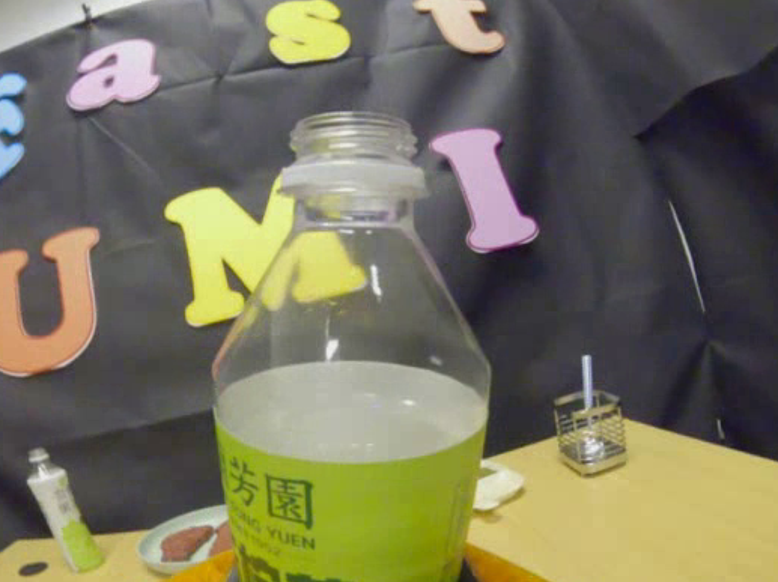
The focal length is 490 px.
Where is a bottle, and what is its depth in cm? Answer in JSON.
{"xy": [349, 367], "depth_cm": 9.6}
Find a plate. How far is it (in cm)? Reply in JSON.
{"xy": [209, 515], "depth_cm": 68.3}
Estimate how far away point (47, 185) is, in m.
0.809
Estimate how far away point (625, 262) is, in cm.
87.9
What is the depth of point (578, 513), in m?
0.459
